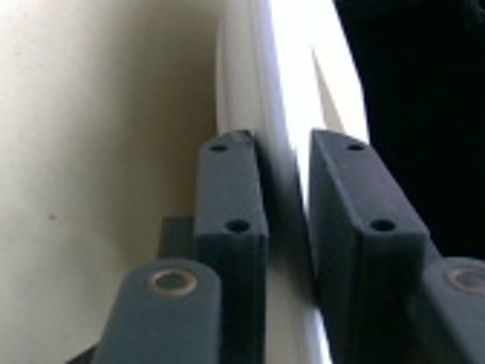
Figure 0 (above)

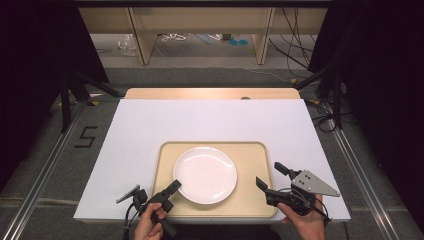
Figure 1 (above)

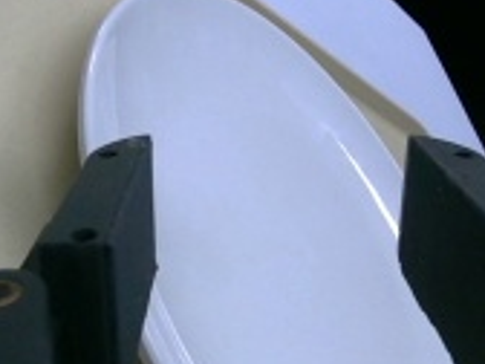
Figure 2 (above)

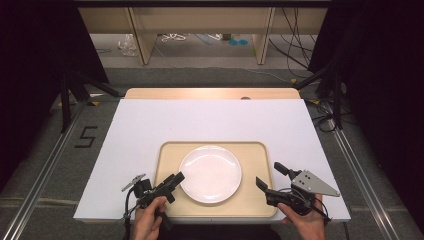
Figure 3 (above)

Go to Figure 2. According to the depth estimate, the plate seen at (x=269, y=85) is 0.254 m from the camera.
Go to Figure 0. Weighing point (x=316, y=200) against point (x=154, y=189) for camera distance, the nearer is point (x=316, y=200).
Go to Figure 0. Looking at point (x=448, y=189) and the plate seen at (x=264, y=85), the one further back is point (x=448, y=189).
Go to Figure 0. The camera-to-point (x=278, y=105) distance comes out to 0.116 m.
